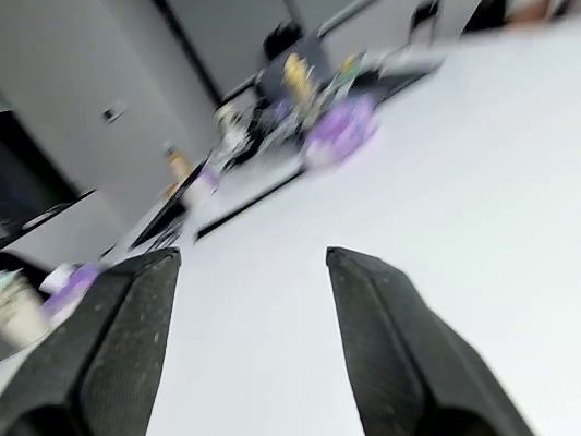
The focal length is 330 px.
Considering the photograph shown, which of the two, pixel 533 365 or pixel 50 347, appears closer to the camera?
pixel 50 347

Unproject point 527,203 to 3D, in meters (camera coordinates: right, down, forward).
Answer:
(0.184, -0.011, 0.277)

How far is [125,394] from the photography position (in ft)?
0.203

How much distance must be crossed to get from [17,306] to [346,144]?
2.297 feet

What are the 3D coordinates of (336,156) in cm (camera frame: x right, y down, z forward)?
(7.8, -10.6, 58.8)

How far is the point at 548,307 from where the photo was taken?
0.195 meters

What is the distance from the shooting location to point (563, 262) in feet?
0.709

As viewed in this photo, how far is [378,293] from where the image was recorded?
0.071 meters

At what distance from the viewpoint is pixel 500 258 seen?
0.242 m

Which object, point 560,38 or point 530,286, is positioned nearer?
point 530,286

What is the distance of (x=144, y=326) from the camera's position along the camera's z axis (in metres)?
0.073

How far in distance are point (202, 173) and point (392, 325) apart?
3.128ft

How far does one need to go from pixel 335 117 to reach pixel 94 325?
595 mm

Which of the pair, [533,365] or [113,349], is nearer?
[113,349]

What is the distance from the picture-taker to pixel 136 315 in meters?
0.069

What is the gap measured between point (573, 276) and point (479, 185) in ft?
0.459

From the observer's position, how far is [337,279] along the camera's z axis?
9.4 centimetres

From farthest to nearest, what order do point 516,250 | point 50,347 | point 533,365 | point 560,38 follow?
1. point 560,38
2. point 516,250
3. point 533,365
4. point 50,347

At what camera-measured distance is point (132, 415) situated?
0.064m

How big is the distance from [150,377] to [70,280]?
0.696 metres

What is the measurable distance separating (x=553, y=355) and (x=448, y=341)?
0.521 feet

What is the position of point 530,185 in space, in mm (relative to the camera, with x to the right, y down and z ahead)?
(196, -26, 292)

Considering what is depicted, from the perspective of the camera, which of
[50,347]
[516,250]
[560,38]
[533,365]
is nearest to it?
[50,347]
